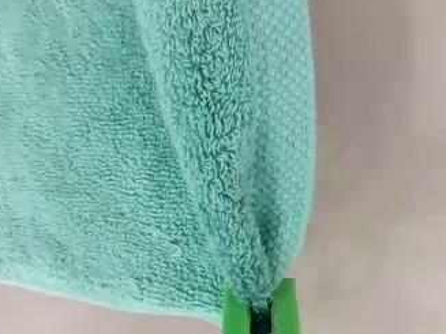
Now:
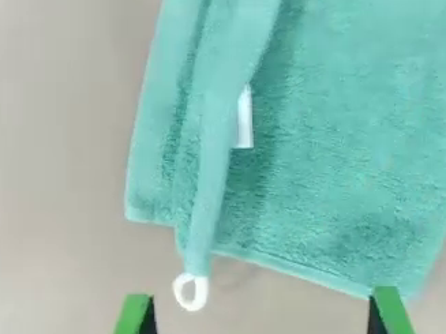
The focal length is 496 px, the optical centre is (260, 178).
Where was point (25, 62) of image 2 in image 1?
out of view
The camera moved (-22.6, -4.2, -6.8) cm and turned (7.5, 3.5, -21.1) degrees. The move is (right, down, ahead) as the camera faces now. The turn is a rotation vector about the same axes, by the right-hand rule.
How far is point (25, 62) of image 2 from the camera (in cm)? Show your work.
In image 1: out of view, so can't triangulate
Estimated depth ≈ 24.2 cm
